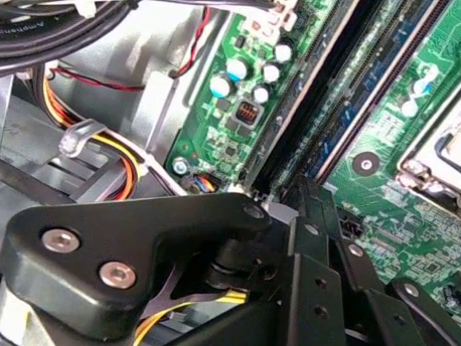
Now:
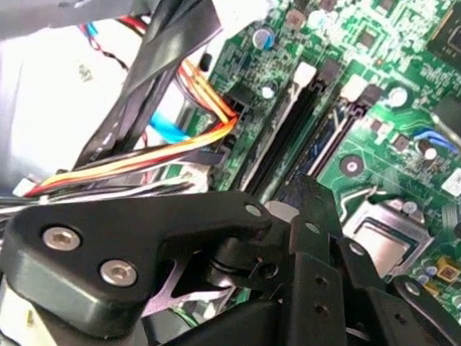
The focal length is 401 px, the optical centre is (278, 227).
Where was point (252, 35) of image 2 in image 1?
out of view
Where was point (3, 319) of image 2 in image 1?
on the gripper
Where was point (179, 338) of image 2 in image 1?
on the gripper
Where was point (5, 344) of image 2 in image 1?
on the gripper
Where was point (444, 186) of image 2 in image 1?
out of view
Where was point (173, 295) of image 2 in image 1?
on the gripper
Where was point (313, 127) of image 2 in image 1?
out of view
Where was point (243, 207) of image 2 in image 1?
on the gripper
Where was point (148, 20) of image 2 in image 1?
out of view
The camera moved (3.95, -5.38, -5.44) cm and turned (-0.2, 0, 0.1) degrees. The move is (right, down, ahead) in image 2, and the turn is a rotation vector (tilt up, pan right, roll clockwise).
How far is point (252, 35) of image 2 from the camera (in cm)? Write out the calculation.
Same point in image 1: out of view, so can't triangulate
Depth by eye ≈ 17.0 cm
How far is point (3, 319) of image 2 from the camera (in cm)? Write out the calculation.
Same point in image 1: it moves with the camera, so can't triangulate
Depth by eye ≈ 7.8 cm
